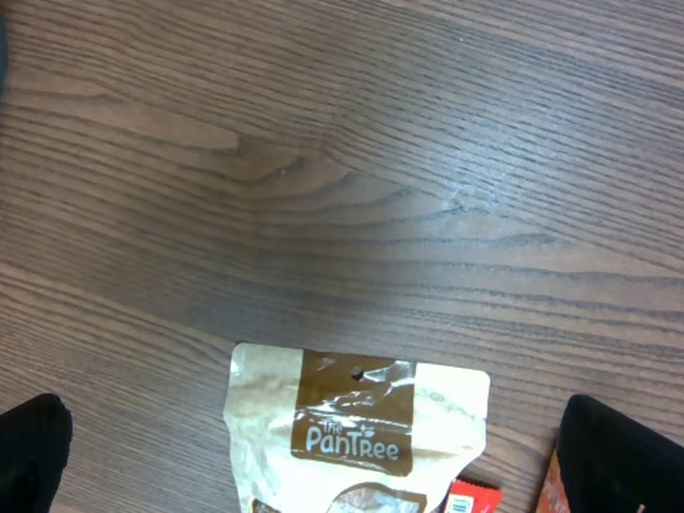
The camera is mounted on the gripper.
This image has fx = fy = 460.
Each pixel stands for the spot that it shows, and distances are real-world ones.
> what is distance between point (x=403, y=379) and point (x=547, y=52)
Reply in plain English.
Taking depth into account, point (x=403, y=379) and point (x=547, y=52) are 20 centimeters apart.
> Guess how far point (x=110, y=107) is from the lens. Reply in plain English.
In camera coordinates, point (x=110, y=107) has a depth of 26 centimeters.
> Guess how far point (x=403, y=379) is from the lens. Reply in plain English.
Point (x=403, y=379) appears at a camera distance of 28 centimeters.
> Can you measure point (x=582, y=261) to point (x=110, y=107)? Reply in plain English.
Taking depth into account, point (x=582, y=261) and point (x=110, y=107) are 29 centimeters apart.
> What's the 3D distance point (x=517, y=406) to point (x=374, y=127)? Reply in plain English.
In the real scene, point (x=517, y=406) and point (x=374, y=127) are separated by 19 centimeters, point to point.
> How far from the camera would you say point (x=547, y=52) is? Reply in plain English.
The z-distance from the camera to point (x=547, y=52) is 25 centimeters.
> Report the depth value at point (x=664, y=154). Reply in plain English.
Relative to the camera, point (x=664, y=154) sits at a depth of 26 centimeters.
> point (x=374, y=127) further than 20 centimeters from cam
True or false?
true
